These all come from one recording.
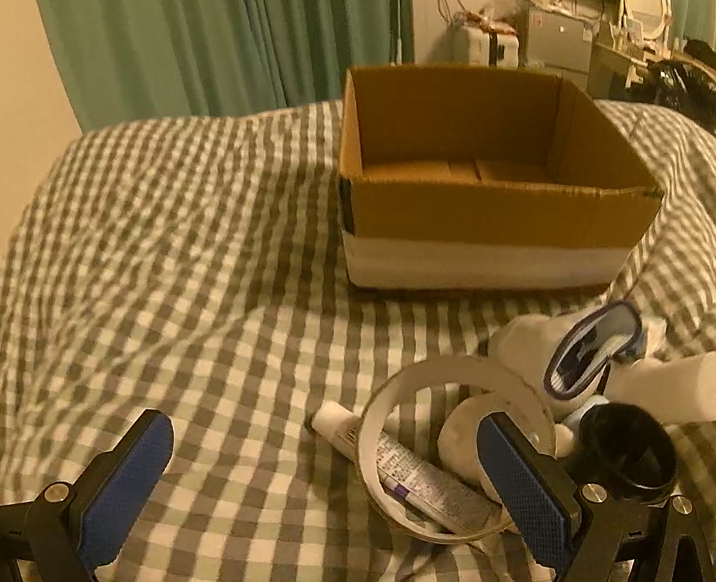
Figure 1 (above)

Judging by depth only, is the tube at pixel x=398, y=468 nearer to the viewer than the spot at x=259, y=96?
Yes.
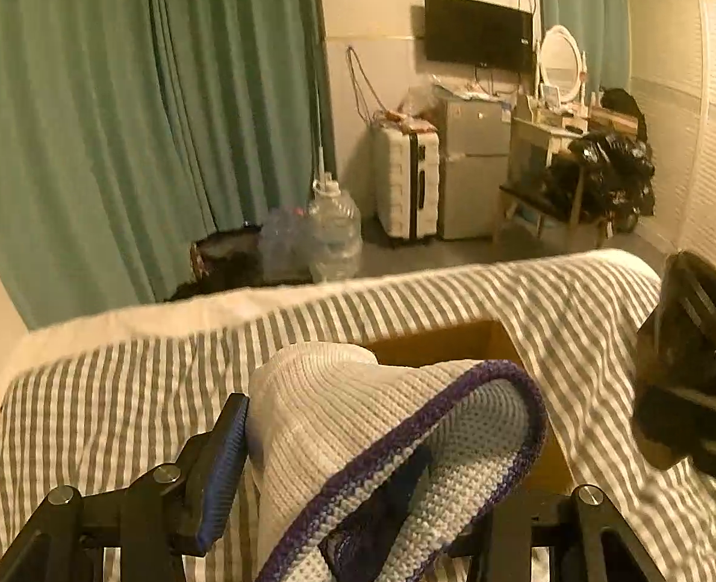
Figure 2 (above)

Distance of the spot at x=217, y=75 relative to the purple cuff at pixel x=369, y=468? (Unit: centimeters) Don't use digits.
One hundred ninety-five centimetres.
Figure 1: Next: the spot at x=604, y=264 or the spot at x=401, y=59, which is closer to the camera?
The spot at x=604, y=264.
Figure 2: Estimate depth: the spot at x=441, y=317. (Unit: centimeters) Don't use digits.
Forty-nine centimetres.
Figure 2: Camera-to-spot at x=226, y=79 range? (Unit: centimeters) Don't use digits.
One hundred fifty-six centimetres.
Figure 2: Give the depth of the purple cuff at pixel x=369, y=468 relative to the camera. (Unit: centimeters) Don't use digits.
Six centimetres.
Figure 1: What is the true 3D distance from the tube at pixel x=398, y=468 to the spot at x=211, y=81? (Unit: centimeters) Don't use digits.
One hundred sixty-one centimetres.
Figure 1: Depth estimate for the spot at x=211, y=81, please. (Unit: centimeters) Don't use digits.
One hundred twenty-nine centimetres.
